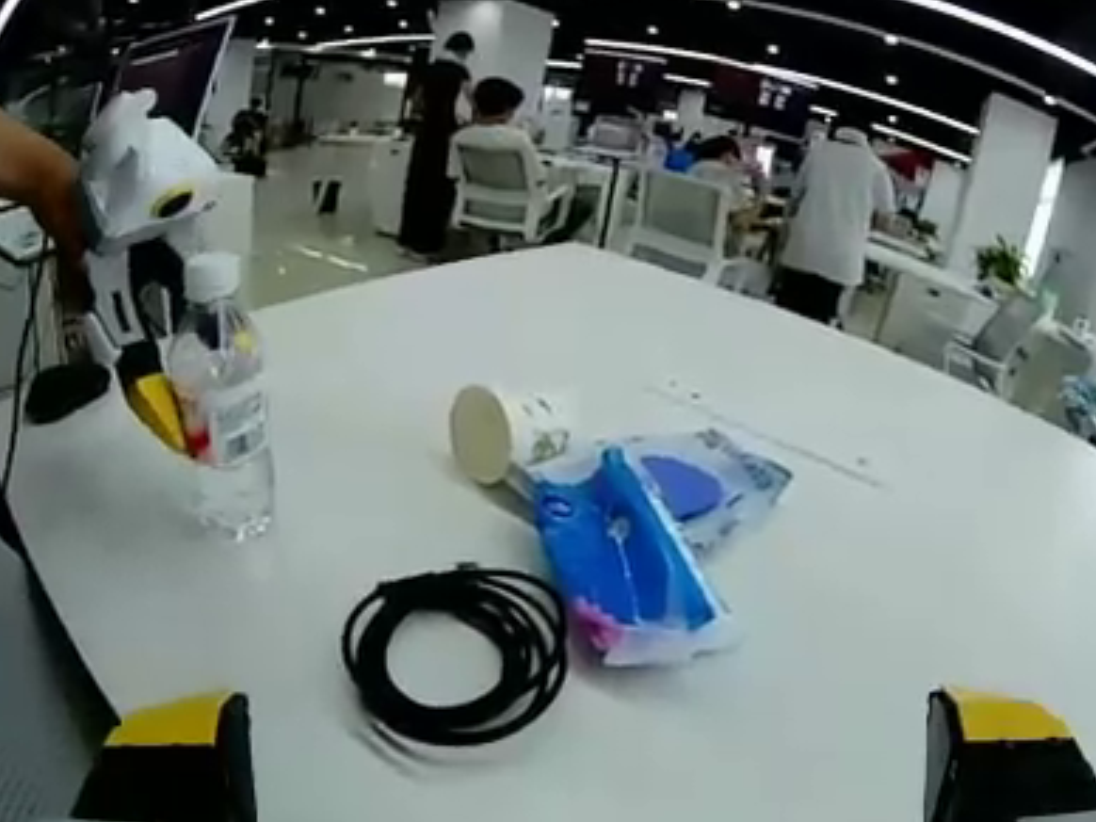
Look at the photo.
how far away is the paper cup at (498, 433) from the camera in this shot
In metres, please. About 0.417 m
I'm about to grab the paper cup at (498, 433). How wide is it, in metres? About 0.056 m
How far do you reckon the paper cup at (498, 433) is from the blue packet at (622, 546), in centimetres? About 12.5 cm
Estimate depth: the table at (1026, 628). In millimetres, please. About 381 mm
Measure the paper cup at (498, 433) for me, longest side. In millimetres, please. About 95 mm
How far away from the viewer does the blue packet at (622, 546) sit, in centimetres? About 35.3 cm
